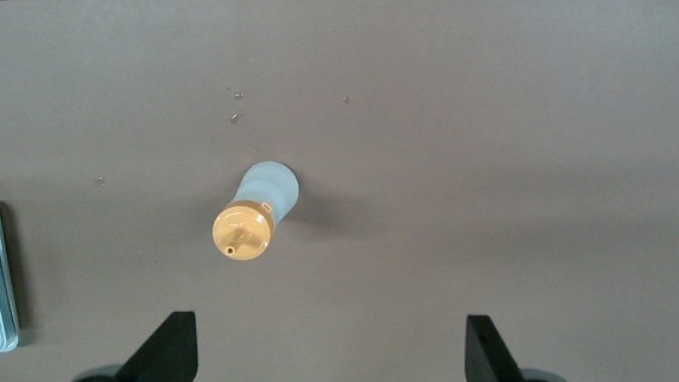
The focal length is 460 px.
| lateral move to align with the bottle at (x=265, y=197) (centimetres) | 8.5 left |
| the bottle at (x=265, y=197) distance from lens (centimetres) | 45.5 |
